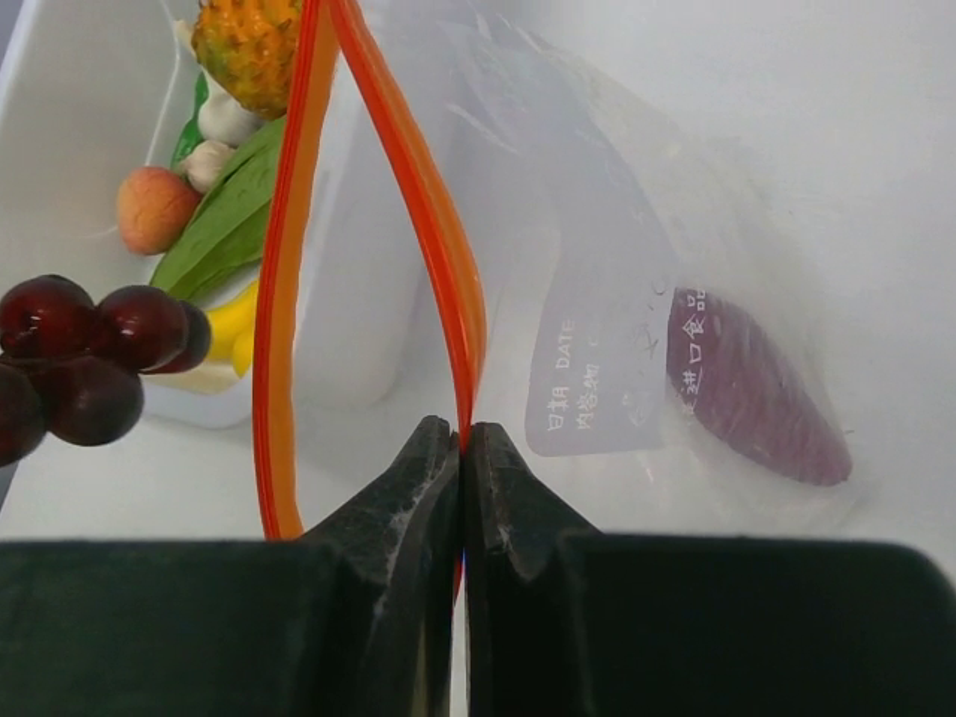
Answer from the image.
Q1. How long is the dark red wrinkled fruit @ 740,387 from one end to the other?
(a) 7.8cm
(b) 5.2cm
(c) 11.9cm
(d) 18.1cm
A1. (c)

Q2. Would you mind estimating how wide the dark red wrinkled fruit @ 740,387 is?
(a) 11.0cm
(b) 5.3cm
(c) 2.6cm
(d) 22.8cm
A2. (b)

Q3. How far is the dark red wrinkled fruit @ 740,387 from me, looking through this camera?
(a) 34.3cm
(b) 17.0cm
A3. (a)

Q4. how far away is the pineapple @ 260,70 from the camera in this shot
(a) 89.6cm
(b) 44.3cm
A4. (b)

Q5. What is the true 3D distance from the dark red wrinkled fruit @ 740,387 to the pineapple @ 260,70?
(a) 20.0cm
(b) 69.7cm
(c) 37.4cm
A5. (c)

